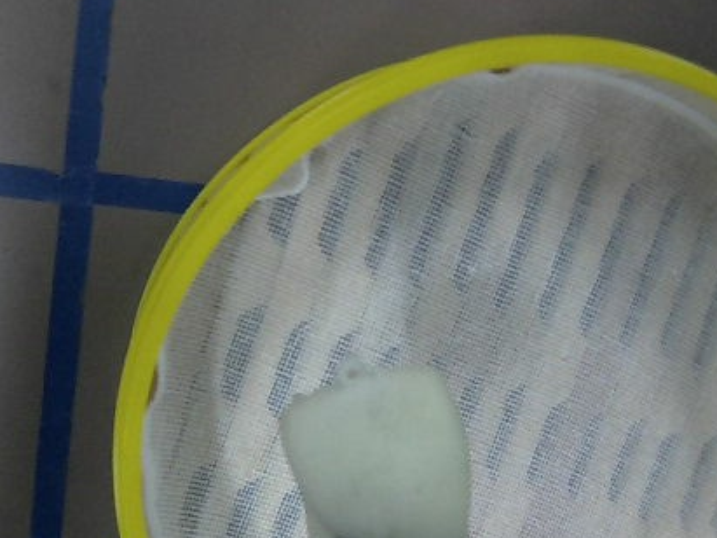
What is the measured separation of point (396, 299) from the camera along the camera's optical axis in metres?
0.245

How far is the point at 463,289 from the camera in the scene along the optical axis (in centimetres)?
24.8

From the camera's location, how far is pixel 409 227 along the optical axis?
0.241 meters

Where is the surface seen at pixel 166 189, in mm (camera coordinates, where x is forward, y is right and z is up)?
(250, -60, 25)

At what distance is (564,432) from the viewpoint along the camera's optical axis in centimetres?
26.1

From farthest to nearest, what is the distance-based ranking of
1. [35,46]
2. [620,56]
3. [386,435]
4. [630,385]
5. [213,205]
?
[630,385] → [35,46] → [620,56] → [213,205] → [386,435]

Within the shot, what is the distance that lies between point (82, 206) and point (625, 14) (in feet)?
0.605

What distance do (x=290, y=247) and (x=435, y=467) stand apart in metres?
0.096

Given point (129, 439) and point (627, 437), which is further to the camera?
point (627, 437)

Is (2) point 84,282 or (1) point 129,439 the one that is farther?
(2) point 84,282

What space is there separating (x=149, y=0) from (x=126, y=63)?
2.0 centimetres

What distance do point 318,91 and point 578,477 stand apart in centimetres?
14.9

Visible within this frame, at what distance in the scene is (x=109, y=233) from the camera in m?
0.249

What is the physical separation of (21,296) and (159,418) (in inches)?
2.59

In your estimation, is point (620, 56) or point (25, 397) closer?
point (620, 56)

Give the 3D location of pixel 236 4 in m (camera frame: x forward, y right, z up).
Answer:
(0.247, -0.037, 0.081)

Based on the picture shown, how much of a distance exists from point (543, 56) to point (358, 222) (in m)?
0.068

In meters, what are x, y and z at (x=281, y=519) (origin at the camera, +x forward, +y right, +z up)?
(0.245, -0.023, -0.077)

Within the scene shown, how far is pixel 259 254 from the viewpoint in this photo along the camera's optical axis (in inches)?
9.07

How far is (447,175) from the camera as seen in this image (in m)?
0.239

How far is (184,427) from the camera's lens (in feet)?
0.748

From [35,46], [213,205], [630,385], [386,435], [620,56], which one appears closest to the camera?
[386,435]

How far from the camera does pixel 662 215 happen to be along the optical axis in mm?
252
